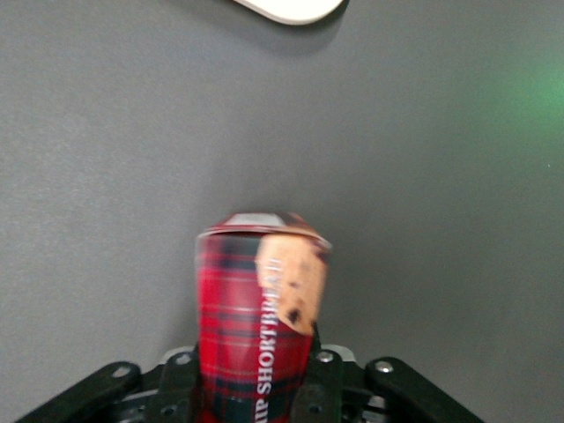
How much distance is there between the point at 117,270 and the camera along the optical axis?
0.573 feet

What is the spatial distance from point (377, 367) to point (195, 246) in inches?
4.46

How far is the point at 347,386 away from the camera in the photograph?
10.6 centimetres

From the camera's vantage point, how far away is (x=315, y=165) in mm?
199

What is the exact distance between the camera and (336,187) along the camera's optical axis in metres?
0.204

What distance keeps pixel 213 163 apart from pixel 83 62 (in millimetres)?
78

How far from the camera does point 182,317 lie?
184mm

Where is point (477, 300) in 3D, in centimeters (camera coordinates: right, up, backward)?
(13.6, -5.9, -23.9)

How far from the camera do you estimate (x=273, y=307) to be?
0.104 m

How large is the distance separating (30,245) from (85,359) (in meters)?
0.064

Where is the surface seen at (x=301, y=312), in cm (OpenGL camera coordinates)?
(0.6, -3.1, -10.8)

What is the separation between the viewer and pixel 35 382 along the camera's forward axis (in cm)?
16.8

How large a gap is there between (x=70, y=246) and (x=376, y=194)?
6.75 inches

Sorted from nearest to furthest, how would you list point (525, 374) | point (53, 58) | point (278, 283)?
point (278, 283), point (53, 58), point (525, 374)

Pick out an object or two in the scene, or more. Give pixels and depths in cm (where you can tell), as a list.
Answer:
- red cookie box [260,309]: 10.3 cm
- tray [291,11]

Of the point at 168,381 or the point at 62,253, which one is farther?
the point at 62,253

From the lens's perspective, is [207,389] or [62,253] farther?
[62,253]

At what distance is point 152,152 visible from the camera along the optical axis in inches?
6.91
